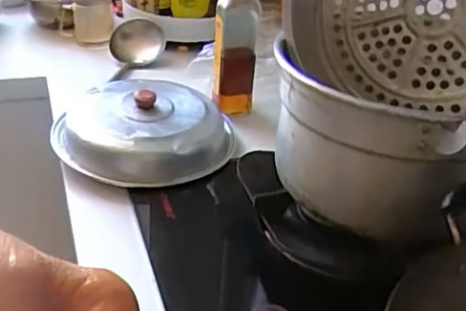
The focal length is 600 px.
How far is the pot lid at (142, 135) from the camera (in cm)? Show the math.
Edge pixels: (50, 133), (235, 133)
Physical span ≈ 27.5 cm
Apparent span = 235 - 50 = 185 px
Depth = focal length × physical span / apparent span = 600 × 27.5 / 185 = 89.2 cm
